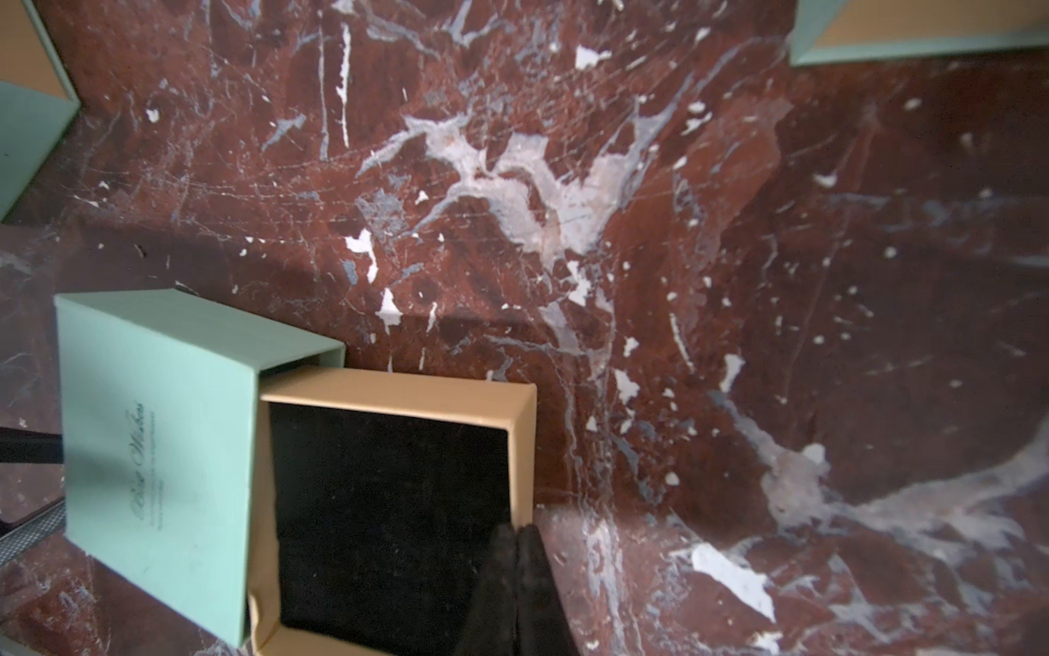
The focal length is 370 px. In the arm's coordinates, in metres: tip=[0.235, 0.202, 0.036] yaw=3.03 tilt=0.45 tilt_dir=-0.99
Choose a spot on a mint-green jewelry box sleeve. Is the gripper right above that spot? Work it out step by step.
Mint-green jewelry box sleeve: at (153, 443)
Going straight down, the gripper lands at: (537, 489)
Error right in the picture ≈ -0.121 m
Error up in the picture ≈ 0.012 m
Picture right, in the arm's axes = (cos(yaw), sin(yaw)) = (cos(3.03), sin(3.03)) = (-0.994, 0.111)
Picture up, in the arm's axes = (-sin(yaw), cos(yaw)) = (-0.111, -0.994)
Move = error right × picture right + error up × picture up = -0.121 × (-0.994, 0.111) + 0.012 × (-0.111, -0.994) = (0.119, -0.025) m
Target = tip + move = (0.235, 0.202) + (0.119, -0.025) = (0.354, 0.177) m
Length of the move = √(0.119² + (-0.025)²) = 0.122 m
Lined up (within 0.02 m)? 0.122 ≥ 0.02, so no
